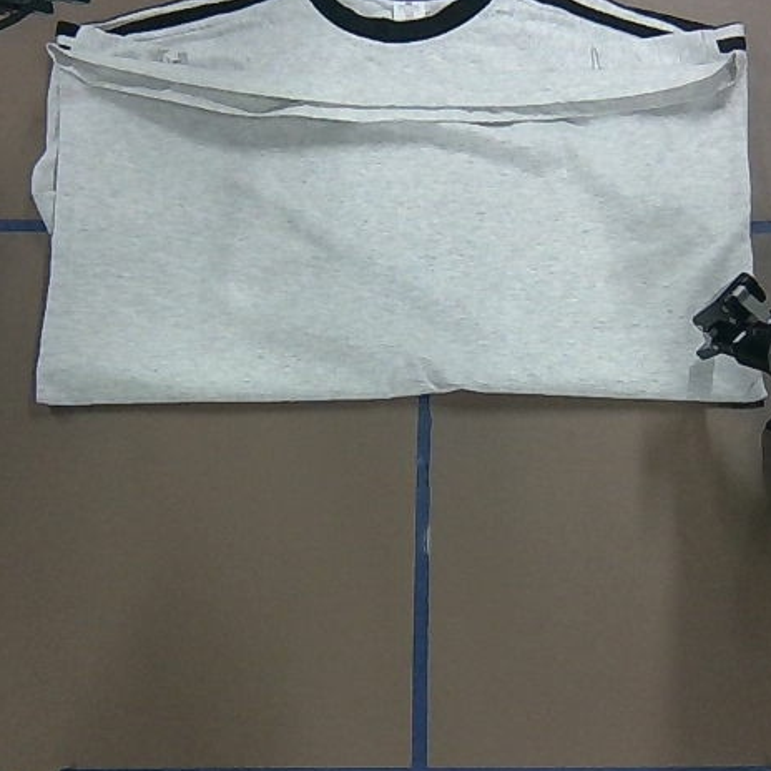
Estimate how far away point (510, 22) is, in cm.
96.4
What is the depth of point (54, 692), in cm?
77.2
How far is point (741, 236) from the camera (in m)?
0.867
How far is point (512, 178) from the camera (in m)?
0.908
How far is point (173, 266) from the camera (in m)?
0.874
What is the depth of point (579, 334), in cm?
85.4
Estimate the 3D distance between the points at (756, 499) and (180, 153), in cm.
50.8
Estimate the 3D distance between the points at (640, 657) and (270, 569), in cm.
26.0
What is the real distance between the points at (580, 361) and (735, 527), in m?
0.160
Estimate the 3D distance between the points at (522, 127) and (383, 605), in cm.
38.4
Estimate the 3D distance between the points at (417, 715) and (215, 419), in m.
0.255
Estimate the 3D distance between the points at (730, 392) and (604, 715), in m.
0.249
